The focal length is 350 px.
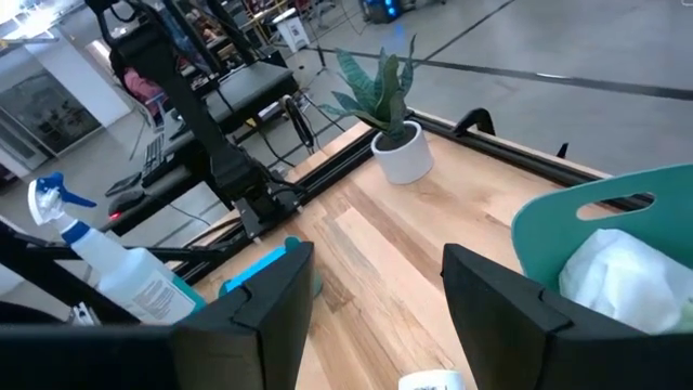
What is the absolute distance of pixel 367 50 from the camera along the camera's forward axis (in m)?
4.523

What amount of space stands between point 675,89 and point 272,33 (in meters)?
5.334

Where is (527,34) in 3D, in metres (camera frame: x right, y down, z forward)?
(1.492, -1.343, 2.881)

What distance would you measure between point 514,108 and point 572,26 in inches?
42.68

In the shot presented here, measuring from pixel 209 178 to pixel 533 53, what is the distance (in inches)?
101.74

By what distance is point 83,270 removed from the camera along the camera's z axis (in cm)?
62.7

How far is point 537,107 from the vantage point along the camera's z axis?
2.120 meters

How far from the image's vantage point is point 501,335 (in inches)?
2.83

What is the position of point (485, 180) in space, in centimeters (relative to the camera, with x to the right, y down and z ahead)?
(22.2, -2.7, 56.2)

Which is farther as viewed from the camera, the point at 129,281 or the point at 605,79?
the point at 605,79

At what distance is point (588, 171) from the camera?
1.543ft

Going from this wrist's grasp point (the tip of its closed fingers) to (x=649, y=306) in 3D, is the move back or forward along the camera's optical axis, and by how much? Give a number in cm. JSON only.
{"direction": "forward", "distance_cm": 16.5}

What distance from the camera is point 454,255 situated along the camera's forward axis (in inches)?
3.75

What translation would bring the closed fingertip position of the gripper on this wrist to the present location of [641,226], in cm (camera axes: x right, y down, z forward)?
(26.4, 0.9, 21.7)

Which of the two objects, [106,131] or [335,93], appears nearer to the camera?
[335,93]

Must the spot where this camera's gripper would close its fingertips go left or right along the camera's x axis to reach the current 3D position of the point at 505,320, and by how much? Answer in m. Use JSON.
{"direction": "right", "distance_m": 0.021}

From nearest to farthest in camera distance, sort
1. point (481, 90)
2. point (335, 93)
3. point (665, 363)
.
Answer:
point (665, 363), point (335, 93), point (481, 90)

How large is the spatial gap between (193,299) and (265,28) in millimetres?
5933

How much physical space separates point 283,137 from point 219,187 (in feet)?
9.179

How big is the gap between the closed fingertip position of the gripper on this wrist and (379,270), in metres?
0.424

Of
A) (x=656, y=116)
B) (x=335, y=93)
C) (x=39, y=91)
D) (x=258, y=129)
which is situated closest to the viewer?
(x=335, y=93)

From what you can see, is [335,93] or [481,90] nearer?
[335,93]

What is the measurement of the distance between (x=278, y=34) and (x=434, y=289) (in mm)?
6061

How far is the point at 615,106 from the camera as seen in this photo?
183.5 centimetres

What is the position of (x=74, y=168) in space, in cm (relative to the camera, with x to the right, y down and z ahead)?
(-390.8, -41.2, 500.9)

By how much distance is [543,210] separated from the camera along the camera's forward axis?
33.5 cm

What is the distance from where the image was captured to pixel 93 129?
5.579 metres
